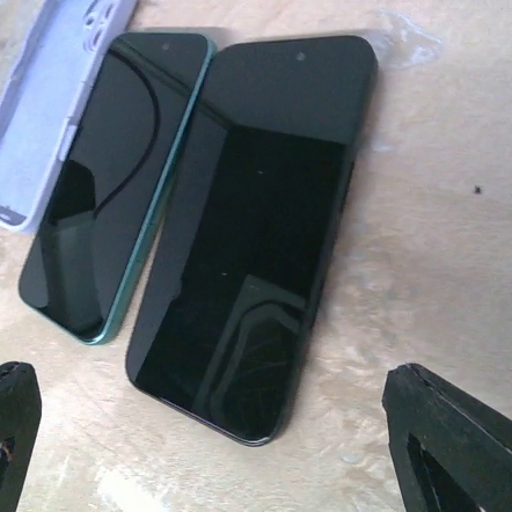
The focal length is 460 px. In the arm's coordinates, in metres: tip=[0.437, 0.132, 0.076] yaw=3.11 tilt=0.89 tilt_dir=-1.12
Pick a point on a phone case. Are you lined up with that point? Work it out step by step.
Phone case: at (86, 11)
Going straight down, the gripper lands at: (311, 384)
Error right in the image: about -0.122 m
Error up in the image: about 0.207 m
Image right, in the arm's axes = (cos(yaw), sin(yaw)) = (cos(3.11), sin(3.11)) = (-1.000, 0.032)
Image up, in the arm's axes = (-sin(yaw), cos(yaw)) = (-0.032, -1.000)
Move = error right * image right + error up * image up = -0.122 * (-1.000, 0.032) + 0.207 * (-0.032, -1.000) = (0.115, -0.211) m
New position = tip + move = (0.437, 0.132) + (0.115, -0.211) = (0.552, -0.079) m
Length of the move = sqrt(0.115^2 + (-0.211)^2) = 0.240 m
Lined up (within 0.02 m)? 0.240 >= 0.02, so no
